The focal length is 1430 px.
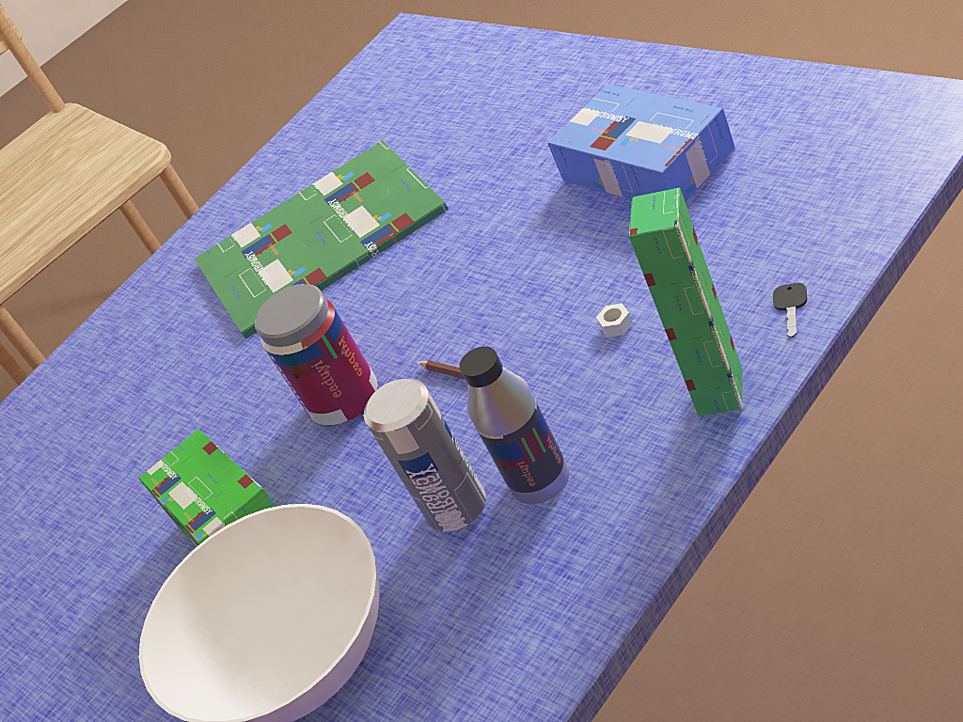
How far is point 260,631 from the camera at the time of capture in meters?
1.145

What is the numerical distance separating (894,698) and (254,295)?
960mm

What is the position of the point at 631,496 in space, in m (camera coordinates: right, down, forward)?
(0.117, 0.106, 1.111)

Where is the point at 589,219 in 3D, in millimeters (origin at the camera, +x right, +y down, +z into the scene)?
(103, -135, 1369)

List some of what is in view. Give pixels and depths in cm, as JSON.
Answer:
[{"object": "bowl", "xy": [262, 618], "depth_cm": 115.1}, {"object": "box", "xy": [686, 300], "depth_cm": 105.3}]

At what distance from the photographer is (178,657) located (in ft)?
3.644

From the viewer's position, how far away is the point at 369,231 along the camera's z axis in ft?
4.821

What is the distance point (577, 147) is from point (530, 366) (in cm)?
24.4

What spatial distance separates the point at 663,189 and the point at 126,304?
61.1cm

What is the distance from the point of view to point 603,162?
1.351 metres

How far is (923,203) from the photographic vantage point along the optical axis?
1.220m

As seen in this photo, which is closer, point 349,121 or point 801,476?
point 349,121

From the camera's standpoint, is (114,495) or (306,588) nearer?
(306,588)

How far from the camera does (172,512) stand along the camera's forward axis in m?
1.183

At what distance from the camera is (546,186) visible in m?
1.430

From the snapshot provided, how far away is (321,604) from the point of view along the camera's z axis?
1141 mm

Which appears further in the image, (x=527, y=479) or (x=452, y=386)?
(x=452, y=386)

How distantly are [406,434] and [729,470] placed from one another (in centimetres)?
24.8
